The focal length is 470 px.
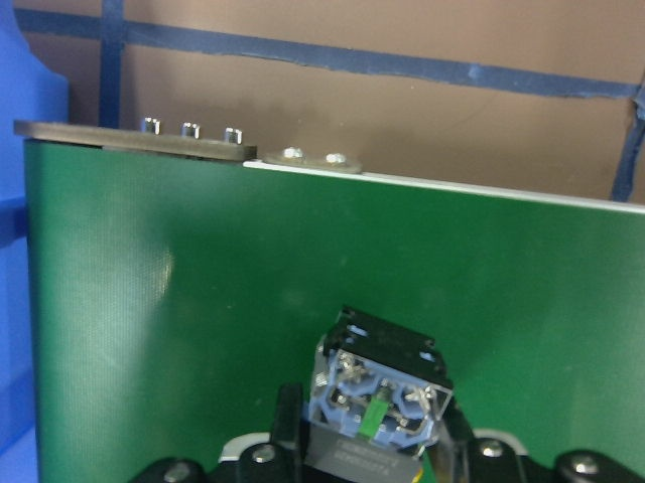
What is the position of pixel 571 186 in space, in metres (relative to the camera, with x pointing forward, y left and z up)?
(0.226, -0.116, 0.027)

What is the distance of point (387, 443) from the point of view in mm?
127

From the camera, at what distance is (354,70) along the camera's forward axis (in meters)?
0.216

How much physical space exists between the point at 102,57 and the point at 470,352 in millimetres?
208

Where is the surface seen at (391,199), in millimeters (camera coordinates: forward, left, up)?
(163, -21, 15)

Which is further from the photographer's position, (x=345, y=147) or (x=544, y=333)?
(x=345, y=147)

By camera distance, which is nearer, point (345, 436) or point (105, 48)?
point (345, 436)

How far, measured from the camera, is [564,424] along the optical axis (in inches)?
7.16

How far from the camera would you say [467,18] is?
209 millimetres

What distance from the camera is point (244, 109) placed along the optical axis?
0.729 feet

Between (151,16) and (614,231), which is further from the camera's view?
(151,16)

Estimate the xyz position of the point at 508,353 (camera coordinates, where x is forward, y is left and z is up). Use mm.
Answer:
(176, -66, -42)

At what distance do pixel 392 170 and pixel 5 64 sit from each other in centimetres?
16.3

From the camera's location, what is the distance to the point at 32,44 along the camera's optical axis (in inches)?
8.51

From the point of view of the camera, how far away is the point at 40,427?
197mm

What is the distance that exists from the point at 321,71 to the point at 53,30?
0.124 meters

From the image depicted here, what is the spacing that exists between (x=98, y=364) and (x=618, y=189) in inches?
9.66

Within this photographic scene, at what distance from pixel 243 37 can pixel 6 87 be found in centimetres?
9.7

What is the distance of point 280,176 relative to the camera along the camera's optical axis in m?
0.164

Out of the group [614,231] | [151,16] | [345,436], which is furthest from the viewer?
[151,16]

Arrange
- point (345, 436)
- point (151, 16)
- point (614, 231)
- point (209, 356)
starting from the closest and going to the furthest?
point (345, 436) → point (614, 231) → point (209, 356) → point (151, 16)

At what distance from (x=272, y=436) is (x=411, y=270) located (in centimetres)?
7.8

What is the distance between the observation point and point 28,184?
170 mm
